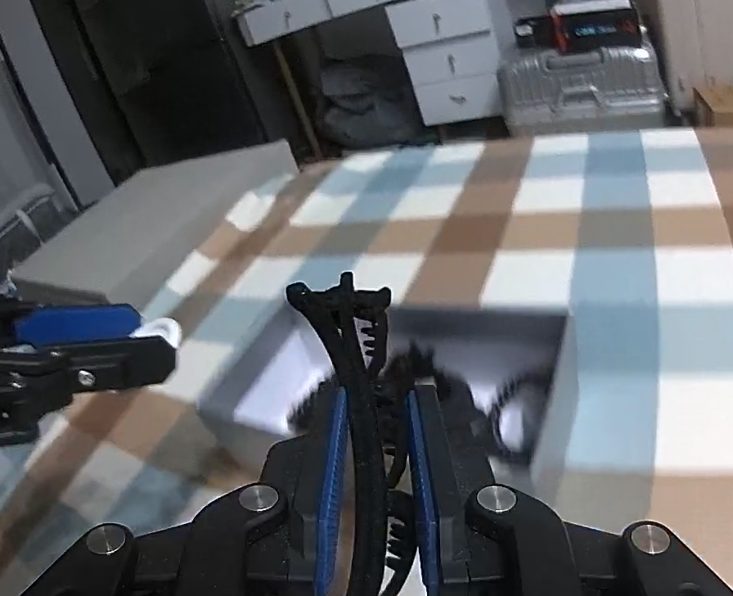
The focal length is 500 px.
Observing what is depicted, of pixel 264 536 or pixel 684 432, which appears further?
pixel 684 432

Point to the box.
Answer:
(550, 422)

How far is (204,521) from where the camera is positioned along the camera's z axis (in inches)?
2.88

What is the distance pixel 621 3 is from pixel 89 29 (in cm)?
240.1

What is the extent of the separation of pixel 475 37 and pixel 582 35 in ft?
1.395

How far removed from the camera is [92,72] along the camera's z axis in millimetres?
2233

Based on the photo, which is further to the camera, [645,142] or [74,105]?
[74,105]

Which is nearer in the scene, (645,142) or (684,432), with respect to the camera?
(684,432)

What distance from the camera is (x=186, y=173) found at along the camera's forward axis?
0.763 meters

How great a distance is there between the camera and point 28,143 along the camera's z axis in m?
2.716

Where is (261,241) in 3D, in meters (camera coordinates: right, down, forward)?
(-0.119, -0.062, 0.558)

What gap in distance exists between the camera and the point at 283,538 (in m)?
0.075

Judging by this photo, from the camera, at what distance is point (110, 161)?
2.643m

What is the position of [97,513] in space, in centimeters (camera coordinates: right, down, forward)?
(-19.1, 15.5, 29.9)

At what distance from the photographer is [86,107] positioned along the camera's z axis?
7.939ft

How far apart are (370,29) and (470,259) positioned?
6.352 ft

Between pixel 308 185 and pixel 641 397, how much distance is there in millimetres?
493

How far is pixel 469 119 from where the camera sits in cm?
167.3
